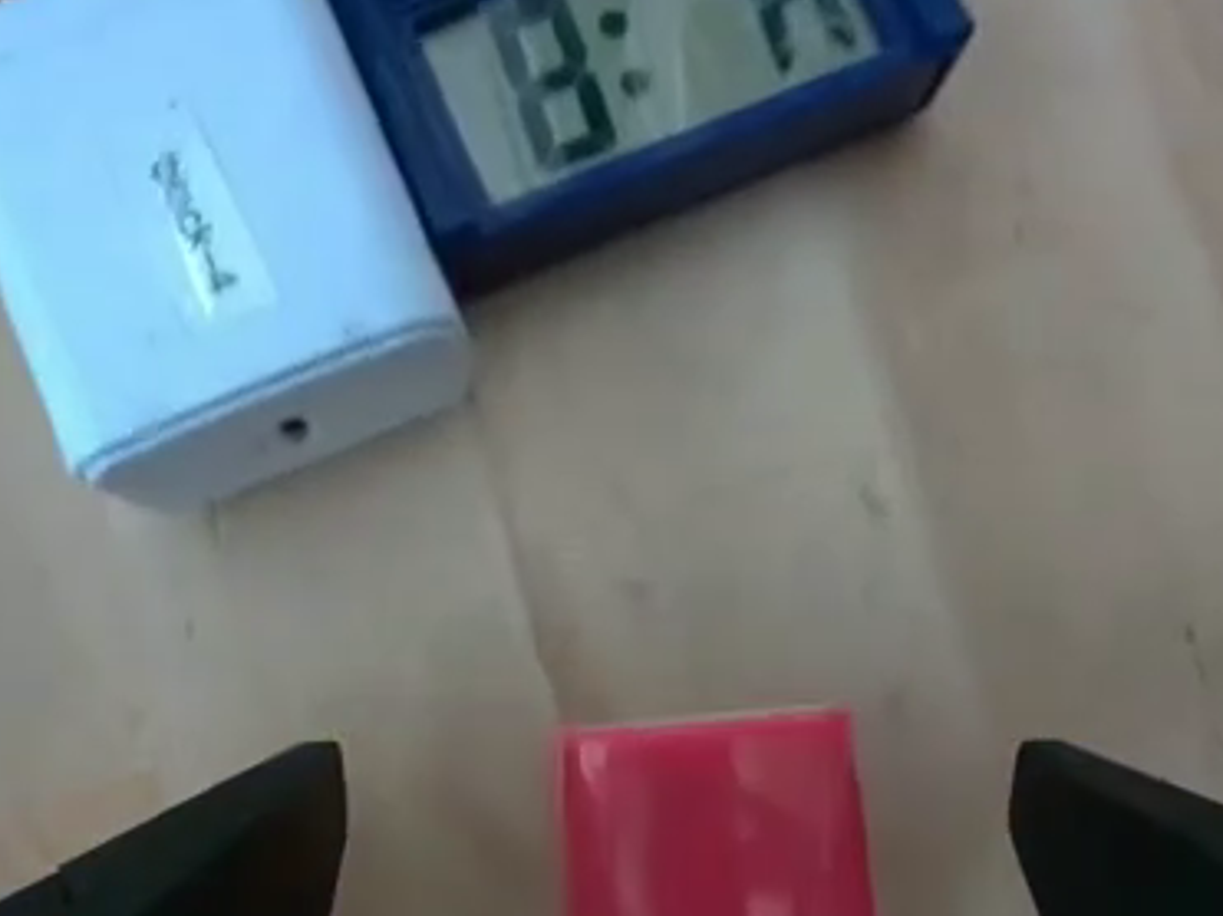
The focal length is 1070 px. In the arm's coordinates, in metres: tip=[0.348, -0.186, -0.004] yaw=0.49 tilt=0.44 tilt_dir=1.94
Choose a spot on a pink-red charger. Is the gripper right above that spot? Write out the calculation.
Pink-red charger: pixel (720, 904)
Where the gripper would land: (688, 778)
Error right in the image ≈ -0.001 m
Error up in the image ≈ -0.008 m
Image right, in the arm's axes = (cos(yaw), sin(yaw)) = (cos(0.49), sin(0.49)) = (0.882, 0.471)
Image up, in the arm's axes = (-sin(yaw), cos(yaw)) = (-0.471, 0.882)
Move = error right × image right + error up × image up = -0.001 × (0.882, 0.471) + (-0.008) × (-0.471, 0.882) = (0.003, -0.008) m
Goal = tip + move = (0.348, -0.186) + (0.003, -0.008) = (0.351, -0.194) m
Distance to move = √(0.003² + (-0.008)²) = 0.009 m
Lined up (within 0.02 m)? 0.009 < 0.02, so yes
